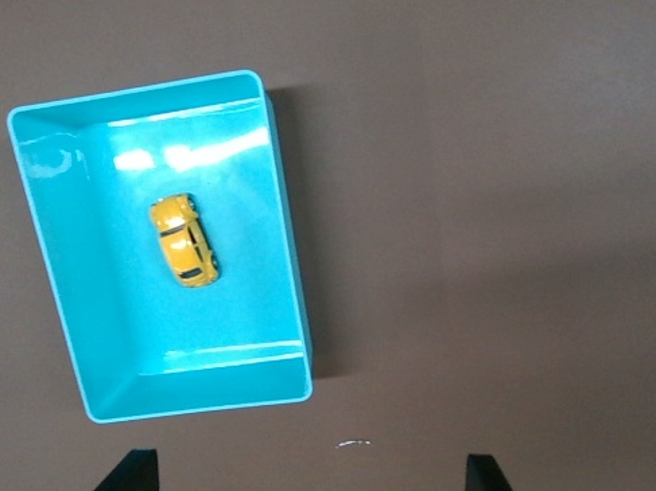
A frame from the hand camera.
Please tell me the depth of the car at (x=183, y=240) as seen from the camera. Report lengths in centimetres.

56.0 centimetres

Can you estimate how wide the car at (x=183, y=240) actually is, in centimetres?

4.7 centimetres

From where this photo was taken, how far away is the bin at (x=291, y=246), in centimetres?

55.5 centimetres

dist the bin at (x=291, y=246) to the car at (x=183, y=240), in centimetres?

11.7 centimetres

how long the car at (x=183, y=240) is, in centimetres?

10.1 centimetres

